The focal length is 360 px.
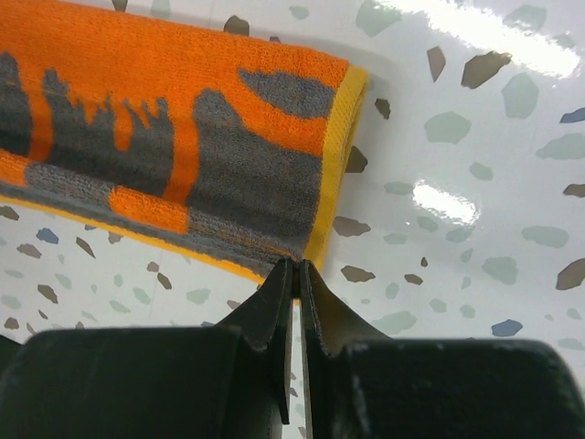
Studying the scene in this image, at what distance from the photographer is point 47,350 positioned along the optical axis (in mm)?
32

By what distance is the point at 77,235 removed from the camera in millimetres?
246

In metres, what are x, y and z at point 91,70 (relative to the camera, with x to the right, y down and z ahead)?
(-0.108, -0.080, 0.184)

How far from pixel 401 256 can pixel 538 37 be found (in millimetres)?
115

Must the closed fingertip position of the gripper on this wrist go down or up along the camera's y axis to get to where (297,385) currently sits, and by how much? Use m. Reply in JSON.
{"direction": "down", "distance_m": 0.099}

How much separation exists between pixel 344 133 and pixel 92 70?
13.5 cm

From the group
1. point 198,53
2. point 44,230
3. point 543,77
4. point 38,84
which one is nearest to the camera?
point 543,77

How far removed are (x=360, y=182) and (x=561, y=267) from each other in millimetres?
111

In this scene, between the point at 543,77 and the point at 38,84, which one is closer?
the point at 543,77

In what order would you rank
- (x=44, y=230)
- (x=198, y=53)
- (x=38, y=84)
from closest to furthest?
1. (x=198, y=53)
2. (x=38, y=84)
3. (x=44, y=230)

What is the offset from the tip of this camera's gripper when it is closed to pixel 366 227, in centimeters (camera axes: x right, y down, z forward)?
(3.8, -1.7, 4.6)

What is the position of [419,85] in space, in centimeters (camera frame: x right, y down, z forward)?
(5.3, -6.2, 15.9)

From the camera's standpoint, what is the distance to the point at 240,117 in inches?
6.91

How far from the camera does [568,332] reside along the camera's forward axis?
19.6 centimetres

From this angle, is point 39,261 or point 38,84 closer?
point 38,84

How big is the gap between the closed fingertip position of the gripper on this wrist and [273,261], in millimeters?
14

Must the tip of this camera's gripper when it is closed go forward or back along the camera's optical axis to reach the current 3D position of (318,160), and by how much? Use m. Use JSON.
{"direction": "forward", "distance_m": 0.026}

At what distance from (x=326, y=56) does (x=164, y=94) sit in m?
0.085

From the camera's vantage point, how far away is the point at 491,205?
0.175m

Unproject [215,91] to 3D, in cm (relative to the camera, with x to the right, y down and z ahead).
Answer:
(-4.1, -6.5, 17.3)

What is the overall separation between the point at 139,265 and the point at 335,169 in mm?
158

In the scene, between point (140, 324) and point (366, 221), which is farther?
point (140, 324)

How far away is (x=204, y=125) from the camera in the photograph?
0.184 meters

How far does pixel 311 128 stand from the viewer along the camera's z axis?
0.168 m

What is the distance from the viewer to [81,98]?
191 millimetres

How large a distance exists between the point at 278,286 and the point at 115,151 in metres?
0.144

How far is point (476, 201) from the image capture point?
0.176m
